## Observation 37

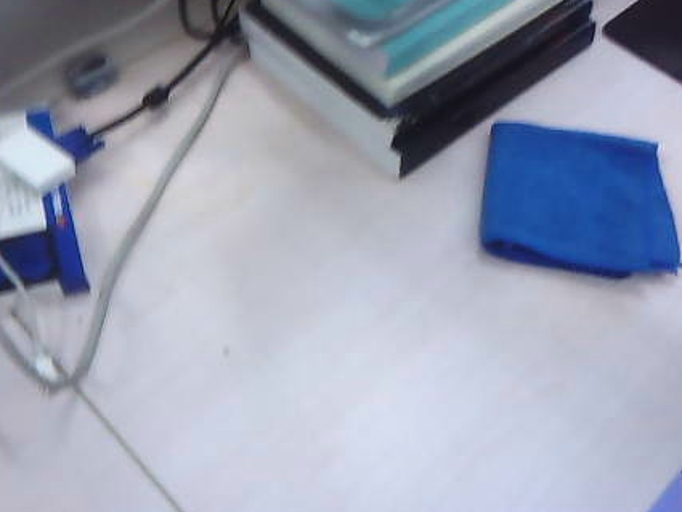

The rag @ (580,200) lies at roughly 647 mm from the camera.
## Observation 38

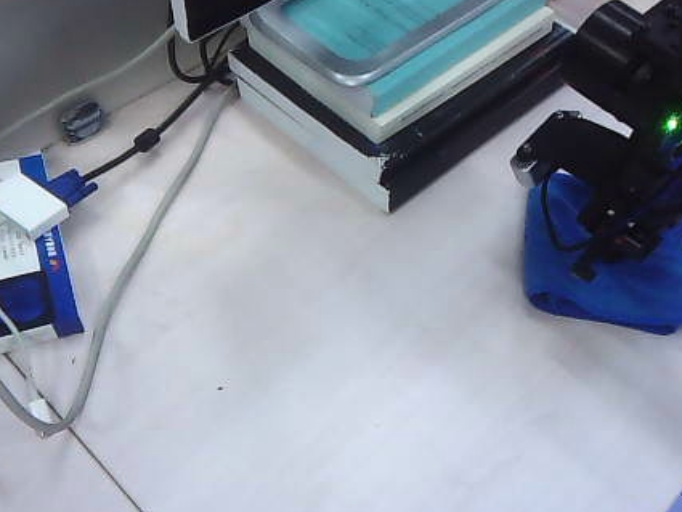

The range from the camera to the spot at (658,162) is 487 mm.
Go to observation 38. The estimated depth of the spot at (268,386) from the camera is 560 mm.
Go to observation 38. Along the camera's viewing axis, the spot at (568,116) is 582 mm out.
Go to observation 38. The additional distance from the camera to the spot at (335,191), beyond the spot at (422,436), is 151 mm.
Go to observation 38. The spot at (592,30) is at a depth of 476 mm.
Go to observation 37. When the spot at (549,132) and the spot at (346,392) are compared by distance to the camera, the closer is the spot at (346,392).
